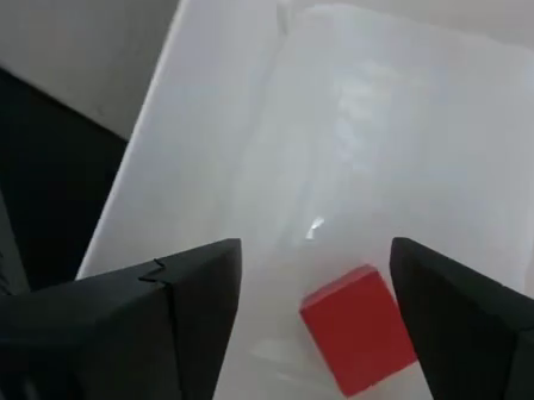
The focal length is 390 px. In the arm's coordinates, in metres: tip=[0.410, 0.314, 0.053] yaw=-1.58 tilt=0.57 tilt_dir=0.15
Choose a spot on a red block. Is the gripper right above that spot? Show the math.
Red block: pixel (349, 311)
Spot straight below the gripper: (318, 261)
Offset right in the picture ≈ 0.010 m
Offset up in the picture ≈ -0.017 m
Picture right, in the arm's axes = (cos(yaw), sin(yaw)) = (cos(-1.58), sin(-1.58)) = (-0.009, -1.000)
Picture up, in the arm's axes = (-sin(yaw), cos(yaw)) = (1.000, -0.009)
Move = offset right × picture right + offset up × picture up = 0.010 × (-0.009, -1.000) + (-0.017) × (1.000, -0.009) = (-0.017, -0.010) m
Goal = tip + move = (0.410, 0.314) + (-0.017, -0.010) = (0.393, 0.304) m
Length of the move = √((-0.017)² + (-0.010)²) = 0.01972 m
Lined up (within 0.02 m)? 0.01972 < 0.02, so yes
